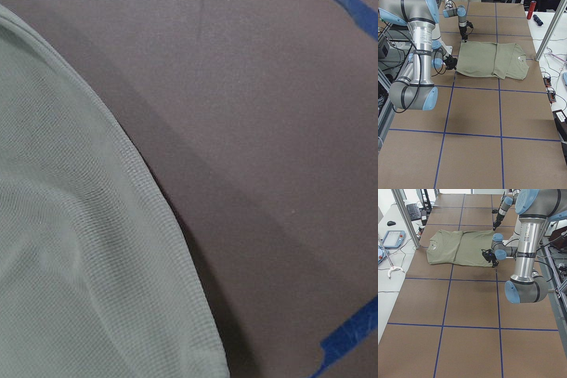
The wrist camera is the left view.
<question>How far away does the point at 93,53 sit from the point where this was shot, in inches?</question>
<answer>10.3</answer>
<question>distance camera the cloth at 23,256
(in inches)</question>
<answer>9.9</answer>
<question>camera to the point at 178,27 distance pls
(in inches)</question>
<answer>9.6</answer>
<question>Estimate depth: the point at 310,202. (in inches)</question>
<answer>8.0</answer>
<question>Can you tell me whether the point at 11,152 or the point at 373,79 is closer to the camera?</question>
<answer>point at 373,79</answer>
<question>Of the two, the point at 351,4 and the point at 80,128, which one is farther back?</question>
<answer>point at 80,128</answer>
